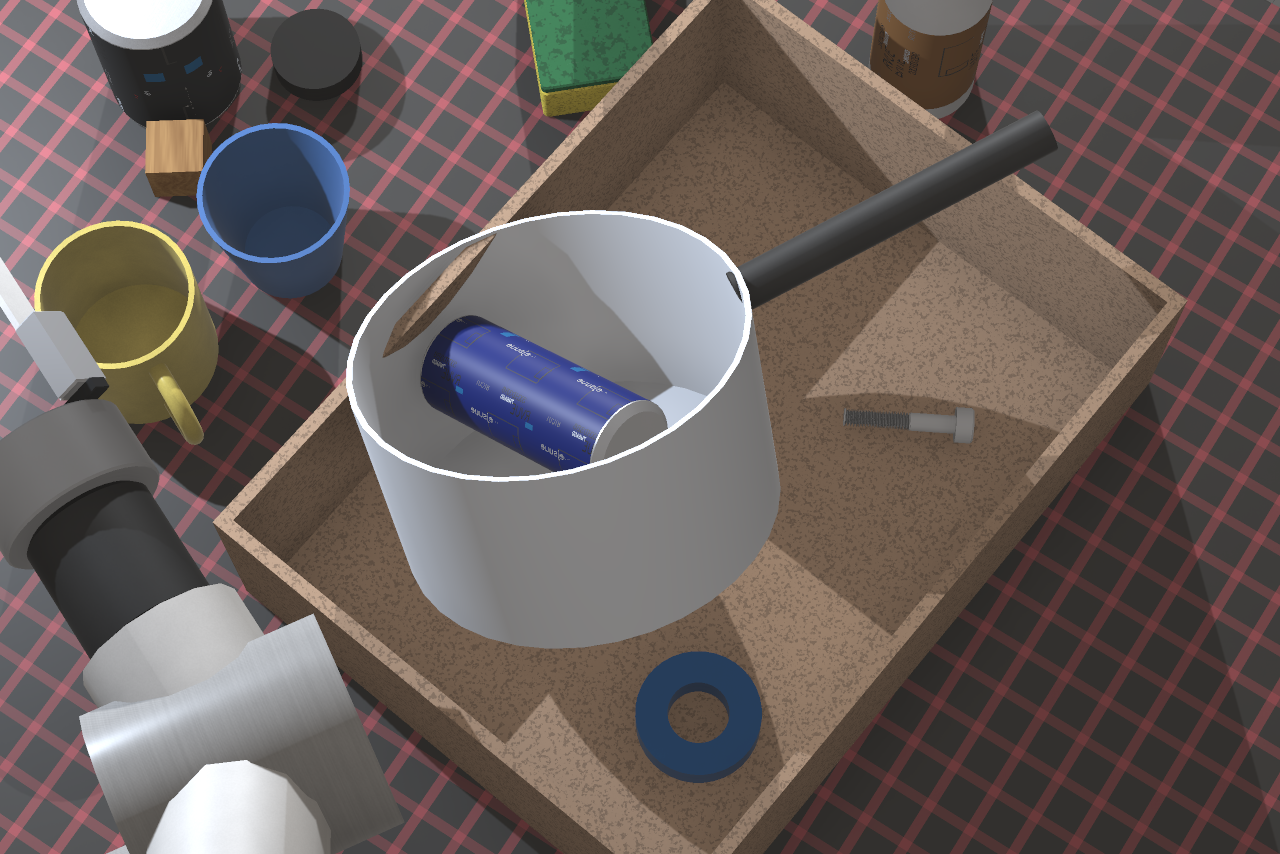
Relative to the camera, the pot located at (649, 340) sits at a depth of 1.48 metres.
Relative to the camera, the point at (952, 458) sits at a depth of 1.52 metres.
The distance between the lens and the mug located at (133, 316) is 1.55 metres.
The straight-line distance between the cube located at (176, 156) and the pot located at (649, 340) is 0.29 metres.
